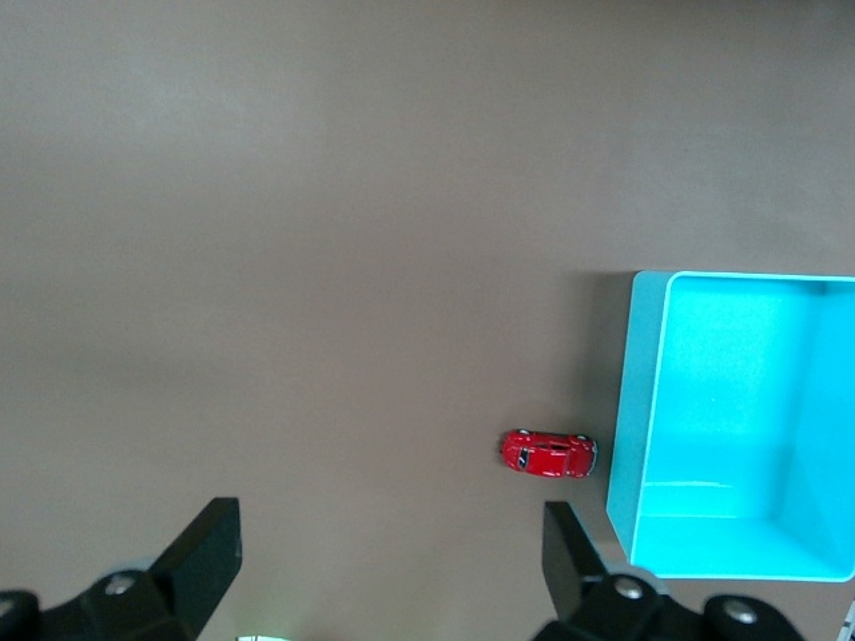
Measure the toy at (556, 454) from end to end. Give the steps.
Physical size ≈ 11.1 cm
Endpoints: (501, 450), (597, 458)
Size in the image = √((597 - 501)² + (458 - 450)²) = 96 px
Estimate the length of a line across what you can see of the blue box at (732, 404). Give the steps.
Physical size ≈ 32.4 cm
Endpoints: (730, 577), (735, 274)
Size in the image = √((735 - 730)² + (577 - 274)²) = 303 px
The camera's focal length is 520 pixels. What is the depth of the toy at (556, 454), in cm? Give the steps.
Depth = focal length · physical size / size in the image = 520 · 11.1 / 96 = 60.1 cm
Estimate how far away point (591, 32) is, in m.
0.514
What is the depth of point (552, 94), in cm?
52.6
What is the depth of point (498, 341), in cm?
58.1
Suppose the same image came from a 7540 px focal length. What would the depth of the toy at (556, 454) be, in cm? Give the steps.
Depth = focal length · physical size / size in the image = 7540 · 11.1 / 96 = 871.8 cm
